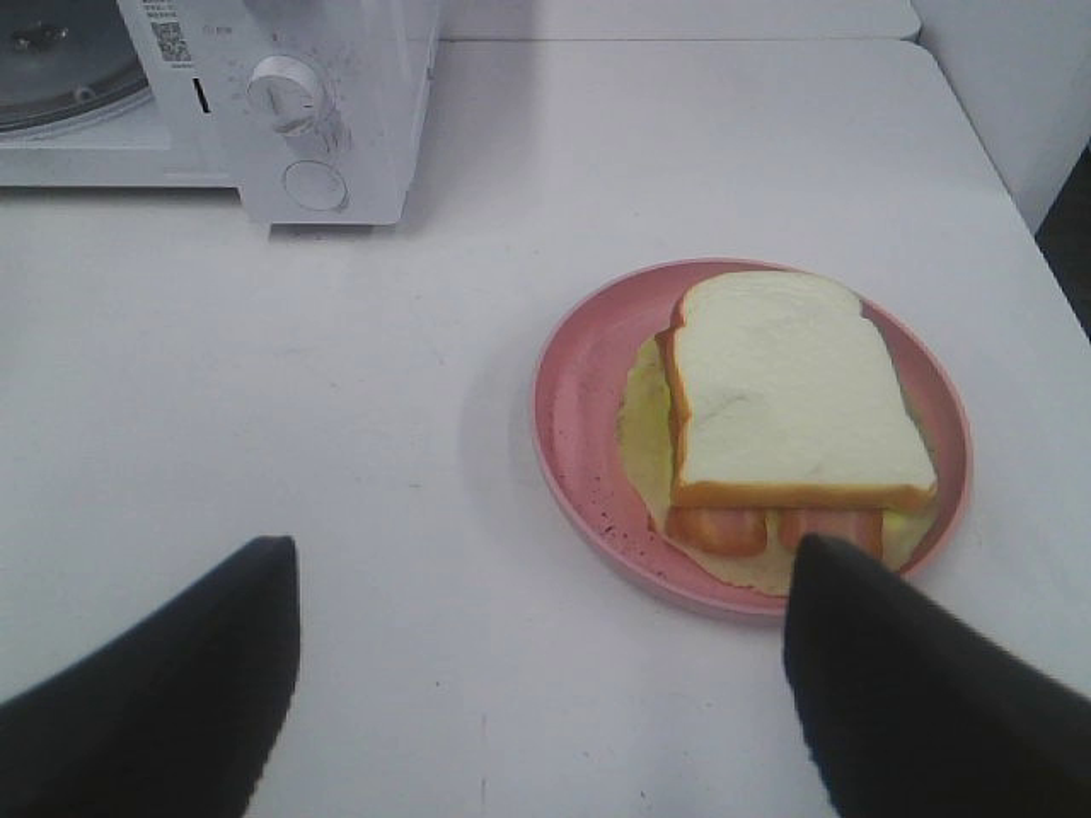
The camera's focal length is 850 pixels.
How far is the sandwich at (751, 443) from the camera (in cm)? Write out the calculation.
Physical span ≈ 12.8 cm
Opposite edges: (638, 489), (899, 384)
Span in the image = sqrt((899 - 638)^2 + (489 - 384)^2) = 281 px
Depth = focal length * physical span / span in the image = 850 * 12.8 / 281 = 38.7 cm
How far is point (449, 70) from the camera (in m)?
0.664
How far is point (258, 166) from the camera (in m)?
0.489
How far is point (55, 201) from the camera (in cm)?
56.3
